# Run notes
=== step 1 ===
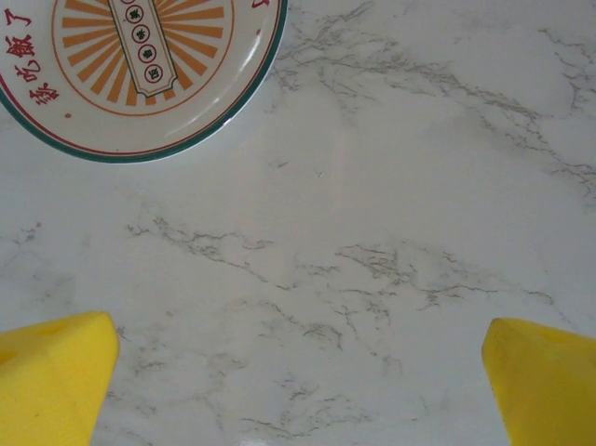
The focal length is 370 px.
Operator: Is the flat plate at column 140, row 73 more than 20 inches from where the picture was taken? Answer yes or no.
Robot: No
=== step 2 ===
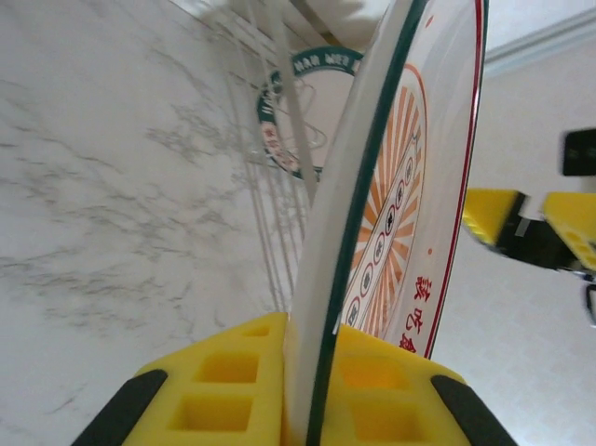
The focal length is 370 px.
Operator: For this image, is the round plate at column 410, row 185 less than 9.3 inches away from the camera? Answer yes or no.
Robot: Yes
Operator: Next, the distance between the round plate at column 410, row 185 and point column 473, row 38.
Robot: 2.5 inches
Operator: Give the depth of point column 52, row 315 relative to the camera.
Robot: 8.7 inches
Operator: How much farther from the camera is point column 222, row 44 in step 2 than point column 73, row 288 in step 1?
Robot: 8.5 inches
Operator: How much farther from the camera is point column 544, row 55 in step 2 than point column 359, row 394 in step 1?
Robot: 18.6 inches
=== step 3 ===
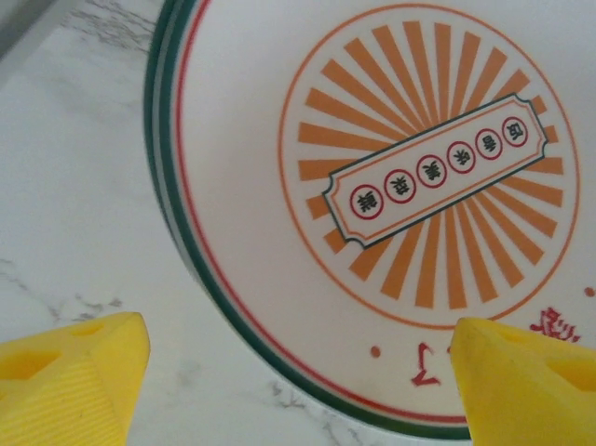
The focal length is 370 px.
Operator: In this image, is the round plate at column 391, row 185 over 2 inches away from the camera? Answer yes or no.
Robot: Yes
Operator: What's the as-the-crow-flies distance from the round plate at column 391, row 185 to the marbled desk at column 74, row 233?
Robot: 4.4 inches
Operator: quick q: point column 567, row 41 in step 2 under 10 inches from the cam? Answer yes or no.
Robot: No
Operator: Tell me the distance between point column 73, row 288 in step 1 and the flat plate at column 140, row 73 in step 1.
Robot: 5.9 inches
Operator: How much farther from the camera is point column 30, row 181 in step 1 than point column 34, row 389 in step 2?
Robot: 1.8 inches
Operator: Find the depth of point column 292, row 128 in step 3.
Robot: 4.7 inches
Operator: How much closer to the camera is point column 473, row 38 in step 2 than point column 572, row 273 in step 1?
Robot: 2.8 inches
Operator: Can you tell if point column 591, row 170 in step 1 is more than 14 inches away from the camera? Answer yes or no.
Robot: No
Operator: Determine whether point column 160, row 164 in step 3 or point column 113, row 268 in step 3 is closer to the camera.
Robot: Point column 160, row 164 in step 3
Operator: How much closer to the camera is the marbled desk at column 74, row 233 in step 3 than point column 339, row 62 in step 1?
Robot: 4.0 inches
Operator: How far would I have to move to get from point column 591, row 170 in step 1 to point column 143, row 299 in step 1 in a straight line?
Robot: 11.5 inches
